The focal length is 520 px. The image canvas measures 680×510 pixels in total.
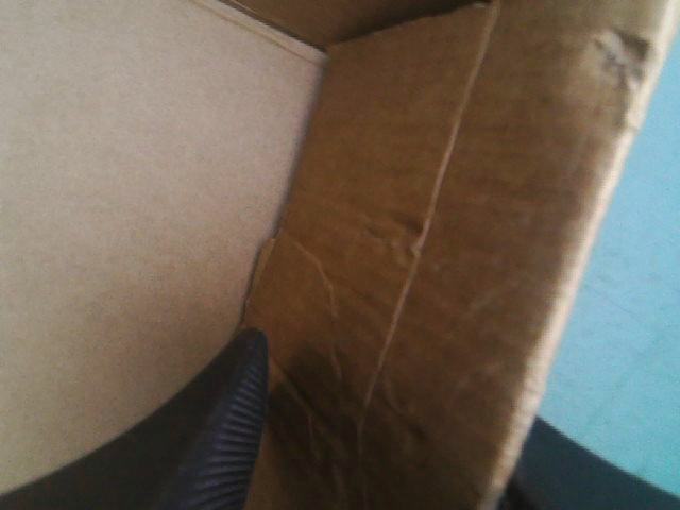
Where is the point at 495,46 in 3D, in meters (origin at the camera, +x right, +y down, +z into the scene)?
(0.026, -0.031, 0.089)

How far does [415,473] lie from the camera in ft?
0.268

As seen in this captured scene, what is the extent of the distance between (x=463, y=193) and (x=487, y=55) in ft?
0.080

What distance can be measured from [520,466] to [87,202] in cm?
13.3

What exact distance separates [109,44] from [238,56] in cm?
3.6

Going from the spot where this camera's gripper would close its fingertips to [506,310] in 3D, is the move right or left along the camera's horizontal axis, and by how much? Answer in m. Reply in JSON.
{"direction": "right", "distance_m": 0.022}

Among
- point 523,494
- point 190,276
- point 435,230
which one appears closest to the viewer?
point 523,494

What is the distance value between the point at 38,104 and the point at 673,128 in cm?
20.9

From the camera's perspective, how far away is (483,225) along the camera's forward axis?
0.268 ft

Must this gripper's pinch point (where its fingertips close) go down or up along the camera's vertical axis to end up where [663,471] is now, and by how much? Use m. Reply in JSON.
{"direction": "down", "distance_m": 0.059}

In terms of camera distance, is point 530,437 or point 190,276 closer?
point 530,437

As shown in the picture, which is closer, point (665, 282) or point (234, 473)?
point (234, 473)

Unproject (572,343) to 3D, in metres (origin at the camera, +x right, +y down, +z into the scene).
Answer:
(0.083, 0.041, 0.189)

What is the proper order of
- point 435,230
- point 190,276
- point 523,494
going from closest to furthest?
1. point 523,494
2. point 435,230
3. point 190,276

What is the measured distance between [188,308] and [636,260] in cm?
15.7

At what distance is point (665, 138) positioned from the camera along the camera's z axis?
0.190 meters

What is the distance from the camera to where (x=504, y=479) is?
0.226 feet

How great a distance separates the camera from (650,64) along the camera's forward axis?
0.071 m

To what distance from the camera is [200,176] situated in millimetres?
160

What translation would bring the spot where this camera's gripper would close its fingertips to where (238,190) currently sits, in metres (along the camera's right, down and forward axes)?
(-0.032, -0.044, 0.039)

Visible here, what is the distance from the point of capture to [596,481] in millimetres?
66

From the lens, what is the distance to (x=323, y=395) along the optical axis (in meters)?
0.105

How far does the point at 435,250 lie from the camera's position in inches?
3.51

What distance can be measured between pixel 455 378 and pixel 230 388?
0.126ft

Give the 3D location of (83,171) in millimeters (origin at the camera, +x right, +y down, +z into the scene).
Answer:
(-73, -17, 152)

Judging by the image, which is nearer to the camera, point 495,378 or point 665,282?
point 495,378

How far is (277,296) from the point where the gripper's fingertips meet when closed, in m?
0.028
